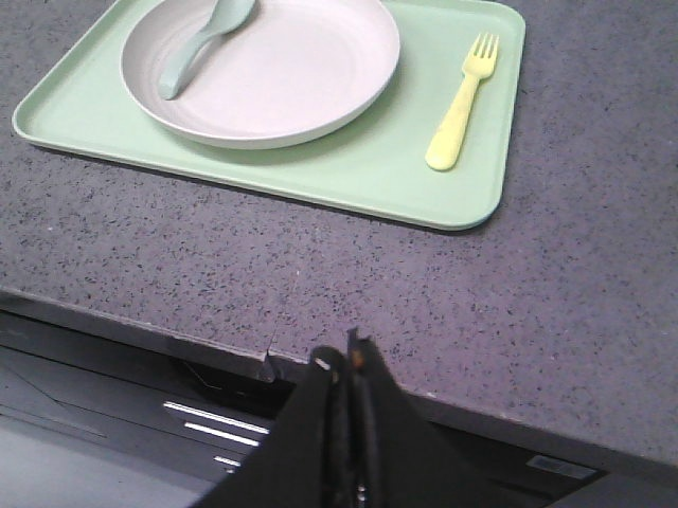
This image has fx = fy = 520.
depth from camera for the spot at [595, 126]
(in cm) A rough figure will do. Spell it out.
forty centimetres
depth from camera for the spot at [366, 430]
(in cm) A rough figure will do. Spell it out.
eight centimetres
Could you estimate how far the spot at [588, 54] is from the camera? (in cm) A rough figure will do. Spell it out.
forty-five centimetres
